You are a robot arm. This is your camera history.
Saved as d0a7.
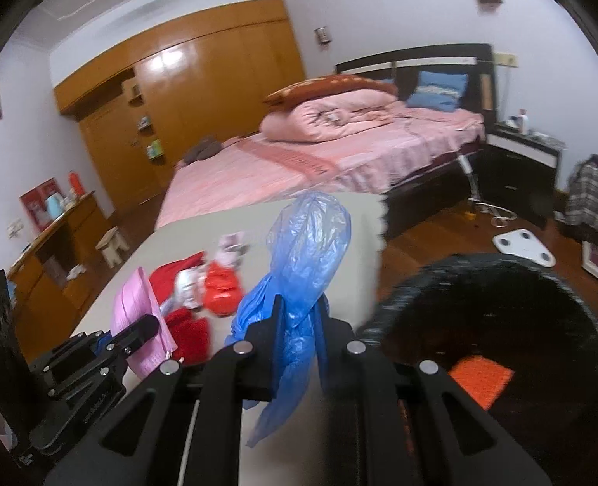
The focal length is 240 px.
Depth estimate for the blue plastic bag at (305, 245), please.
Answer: approx. 11.7 centimetres
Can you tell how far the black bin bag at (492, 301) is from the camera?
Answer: approx. 20.9 centimetres
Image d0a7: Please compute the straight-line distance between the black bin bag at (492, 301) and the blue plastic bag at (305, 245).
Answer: approx. 25.5 centimetres
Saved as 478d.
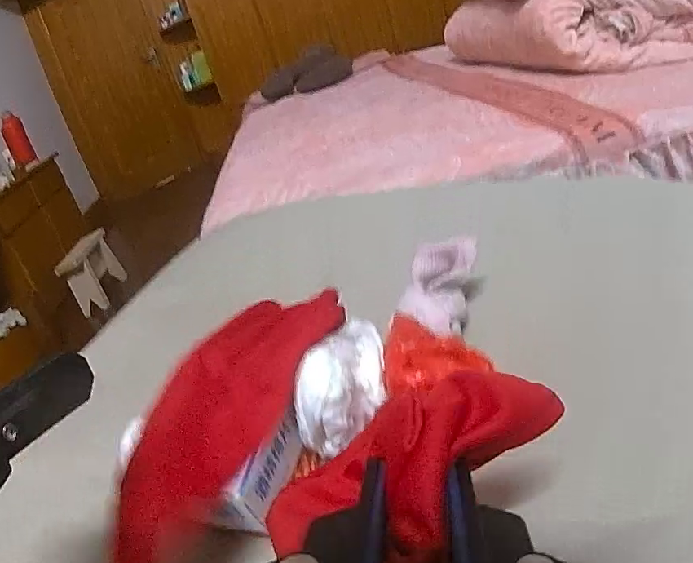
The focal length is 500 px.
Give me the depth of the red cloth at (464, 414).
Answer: approx. 11.3 centimetres
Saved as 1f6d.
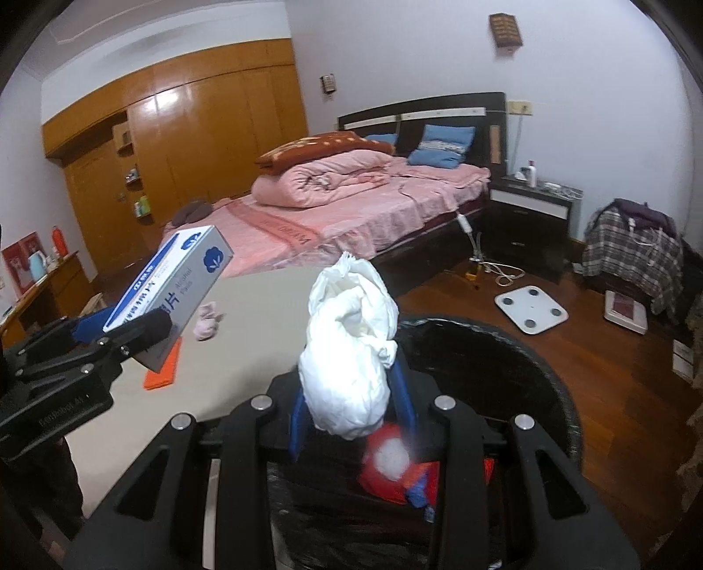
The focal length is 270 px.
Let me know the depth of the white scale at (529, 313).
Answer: approx. 100.2 centimetres
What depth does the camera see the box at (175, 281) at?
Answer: approx. 13.8 centimetres
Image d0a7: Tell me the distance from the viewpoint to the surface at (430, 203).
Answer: approx. 110.5 centimetres
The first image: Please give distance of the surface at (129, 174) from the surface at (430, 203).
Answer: approx. 390.9 centimetres
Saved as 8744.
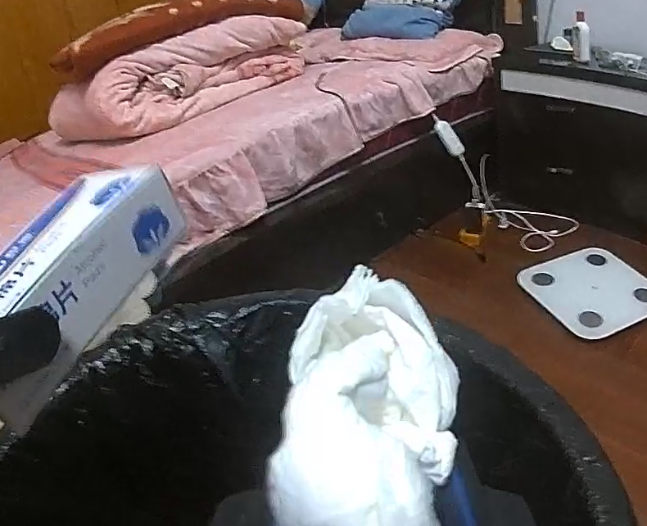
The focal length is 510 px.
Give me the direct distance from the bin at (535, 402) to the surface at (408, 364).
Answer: approx. 14.2 centimetres
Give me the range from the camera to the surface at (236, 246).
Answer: approx. 105.7 centimetres
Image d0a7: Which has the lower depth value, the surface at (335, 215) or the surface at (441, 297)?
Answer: the surface at (335, 215)
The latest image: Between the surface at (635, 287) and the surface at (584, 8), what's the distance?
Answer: approx. 95.0 centimetres
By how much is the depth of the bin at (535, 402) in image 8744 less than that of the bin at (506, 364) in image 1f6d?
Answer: 8.1 centimetres
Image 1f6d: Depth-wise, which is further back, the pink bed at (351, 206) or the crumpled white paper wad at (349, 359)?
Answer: the pink bed
